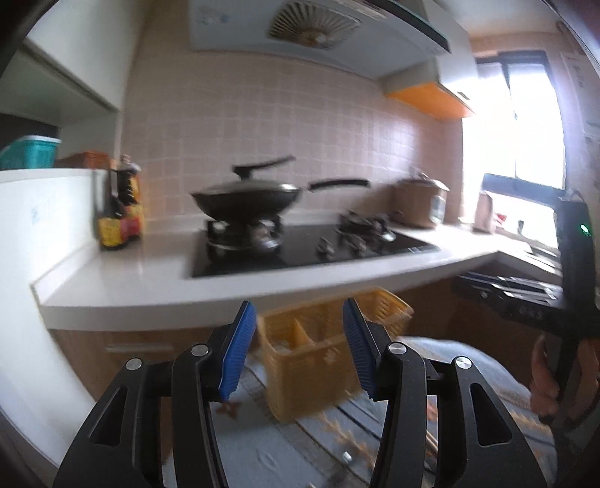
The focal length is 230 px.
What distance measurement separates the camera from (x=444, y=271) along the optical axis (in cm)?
54.9

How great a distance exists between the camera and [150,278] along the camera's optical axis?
37.2 centimetres

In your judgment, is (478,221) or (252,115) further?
(478,221)

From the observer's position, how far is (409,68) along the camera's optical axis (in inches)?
29.78

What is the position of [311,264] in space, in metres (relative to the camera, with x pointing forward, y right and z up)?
(0.492, 0.024, -0.033)

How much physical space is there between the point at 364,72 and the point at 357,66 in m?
0.062

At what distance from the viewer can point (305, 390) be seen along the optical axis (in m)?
0.230

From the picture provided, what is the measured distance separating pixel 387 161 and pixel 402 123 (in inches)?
10.57

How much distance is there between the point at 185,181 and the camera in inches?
30.37

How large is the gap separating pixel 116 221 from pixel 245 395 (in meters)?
0.574

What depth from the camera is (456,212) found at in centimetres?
120.2

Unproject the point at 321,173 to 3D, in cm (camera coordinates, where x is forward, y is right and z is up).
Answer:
(96.9, 9.2, 33.0)

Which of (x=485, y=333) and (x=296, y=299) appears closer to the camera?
(x=296, y=299)

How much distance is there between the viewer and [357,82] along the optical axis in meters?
0.893

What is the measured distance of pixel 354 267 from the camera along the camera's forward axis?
1.598ft

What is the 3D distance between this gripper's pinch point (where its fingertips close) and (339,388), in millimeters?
198

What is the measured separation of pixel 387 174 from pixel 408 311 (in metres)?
1.016

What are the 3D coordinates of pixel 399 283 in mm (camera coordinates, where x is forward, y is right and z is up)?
(480, 220, -78)

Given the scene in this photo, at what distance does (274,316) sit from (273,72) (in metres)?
0.959

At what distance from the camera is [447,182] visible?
1227 millimetres

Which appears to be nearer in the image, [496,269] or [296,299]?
[296,299]

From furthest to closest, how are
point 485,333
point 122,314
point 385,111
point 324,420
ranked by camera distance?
point 385,111 → point 485,333 → point 122,314 → point 324,420

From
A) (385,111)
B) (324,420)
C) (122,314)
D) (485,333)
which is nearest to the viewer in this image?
(324,420)

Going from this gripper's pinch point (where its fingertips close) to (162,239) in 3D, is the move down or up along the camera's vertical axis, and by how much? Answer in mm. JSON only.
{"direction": "up", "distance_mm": 65}

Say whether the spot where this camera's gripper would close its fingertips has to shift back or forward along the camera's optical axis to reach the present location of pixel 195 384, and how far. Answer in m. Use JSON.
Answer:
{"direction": "back", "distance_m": 0.071}

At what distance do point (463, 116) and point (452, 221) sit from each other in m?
0.681

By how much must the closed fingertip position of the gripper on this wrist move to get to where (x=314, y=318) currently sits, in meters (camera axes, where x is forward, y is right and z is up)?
(0.153, 0.018, -0.054)
